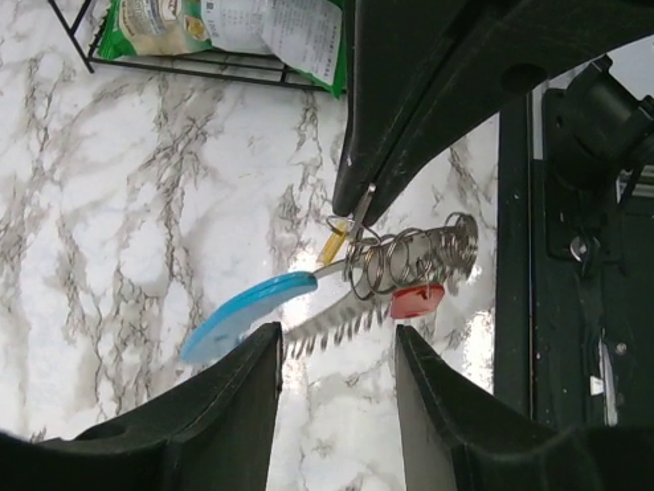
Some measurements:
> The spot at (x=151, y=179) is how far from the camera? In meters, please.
0.536
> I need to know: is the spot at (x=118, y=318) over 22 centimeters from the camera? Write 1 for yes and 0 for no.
1
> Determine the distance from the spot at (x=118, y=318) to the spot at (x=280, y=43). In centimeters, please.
29.6
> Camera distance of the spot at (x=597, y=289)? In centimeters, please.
47.0
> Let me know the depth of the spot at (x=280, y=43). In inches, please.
19.7
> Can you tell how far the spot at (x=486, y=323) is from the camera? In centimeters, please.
46.2
